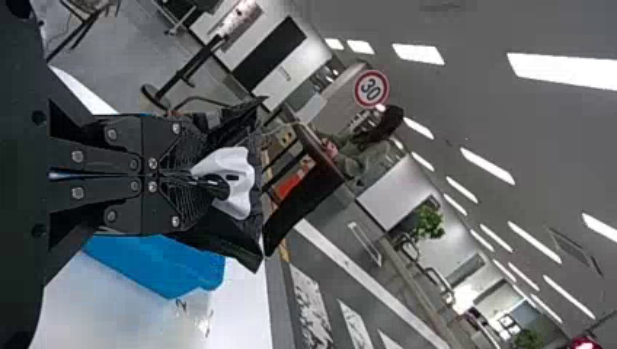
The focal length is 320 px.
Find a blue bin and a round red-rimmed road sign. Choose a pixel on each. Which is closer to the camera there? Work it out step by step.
Blue bin: at (163, 265), depth ≈ 40.5 cm
Round red-rimmed road sign: at (371, 90), depth ≈ 401.1 cm
Comparison: 40.5 < 401.1
Closer: blue bin
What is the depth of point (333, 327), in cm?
270.7
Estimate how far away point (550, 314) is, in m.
6.063
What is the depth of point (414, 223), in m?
7.778
